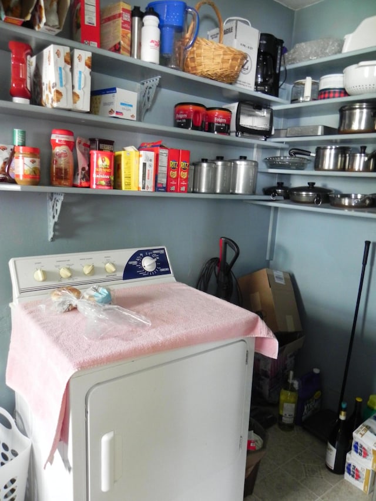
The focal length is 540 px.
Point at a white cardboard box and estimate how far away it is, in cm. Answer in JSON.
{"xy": [242, 43], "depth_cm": 251.0}
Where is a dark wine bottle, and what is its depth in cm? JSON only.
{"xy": [338, 443], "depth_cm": 243.3}
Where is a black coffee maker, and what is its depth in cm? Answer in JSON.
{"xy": [268, 64], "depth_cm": 263.0}
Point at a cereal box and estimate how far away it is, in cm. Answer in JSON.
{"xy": [51, 77], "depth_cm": 194.3}
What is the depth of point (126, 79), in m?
2.352
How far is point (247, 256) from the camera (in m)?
3.019
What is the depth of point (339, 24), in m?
2.703
